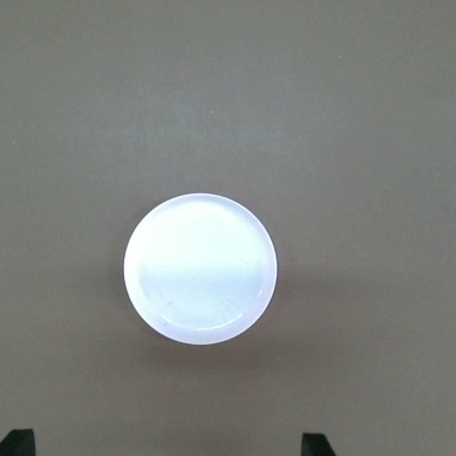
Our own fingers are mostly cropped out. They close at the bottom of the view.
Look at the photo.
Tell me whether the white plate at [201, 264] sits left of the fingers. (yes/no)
No
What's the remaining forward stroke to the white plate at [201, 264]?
0.402 metres
